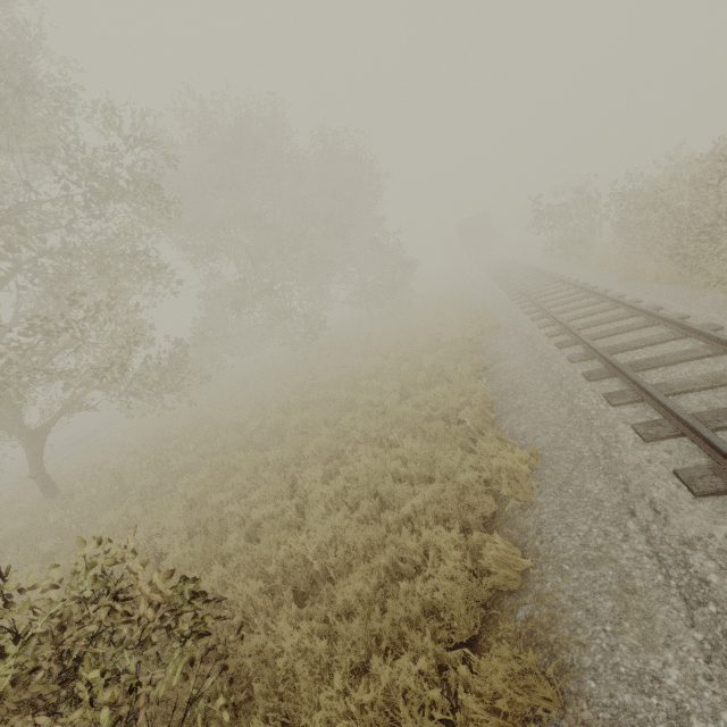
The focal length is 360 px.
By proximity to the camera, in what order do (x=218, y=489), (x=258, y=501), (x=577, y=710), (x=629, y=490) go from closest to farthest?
(x=577, y=710), (x=629, y=490), (x=258, y=501), (x=218, y=489)

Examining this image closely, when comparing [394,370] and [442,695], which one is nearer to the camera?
[442,695]

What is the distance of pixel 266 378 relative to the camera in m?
18.3

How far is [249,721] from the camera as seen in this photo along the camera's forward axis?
3684 mm

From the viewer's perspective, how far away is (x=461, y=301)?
20625mm

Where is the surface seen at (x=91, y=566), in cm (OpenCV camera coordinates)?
(-231, 172, 309)

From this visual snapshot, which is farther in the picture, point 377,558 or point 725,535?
point 377,558

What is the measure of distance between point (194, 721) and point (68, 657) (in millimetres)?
1721

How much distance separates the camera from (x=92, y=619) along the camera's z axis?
2682mm

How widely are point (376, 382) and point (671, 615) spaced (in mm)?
9140

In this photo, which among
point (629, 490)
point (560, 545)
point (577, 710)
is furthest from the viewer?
point (629, 490)

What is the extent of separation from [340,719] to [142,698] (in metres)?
1.47

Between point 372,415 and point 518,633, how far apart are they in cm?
647

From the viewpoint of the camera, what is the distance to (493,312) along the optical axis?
14.8m

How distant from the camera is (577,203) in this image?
19188mm

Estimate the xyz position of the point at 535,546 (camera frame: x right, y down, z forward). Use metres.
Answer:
(1.86, 1.98, 3.93)

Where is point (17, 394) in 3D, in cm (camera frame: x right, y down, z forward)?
(-836, 75, 878)

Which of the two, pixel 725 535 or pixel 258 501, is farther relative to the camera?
pixel 258 501

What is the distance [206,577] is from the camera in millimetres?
5004

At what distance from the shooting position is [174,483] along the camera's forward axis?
393 inches

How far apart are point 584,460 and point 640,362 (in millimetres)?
2762

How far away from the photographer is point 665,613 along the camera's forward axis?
9.36 ft

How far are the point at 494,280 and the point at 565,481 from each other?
2006 centimetres
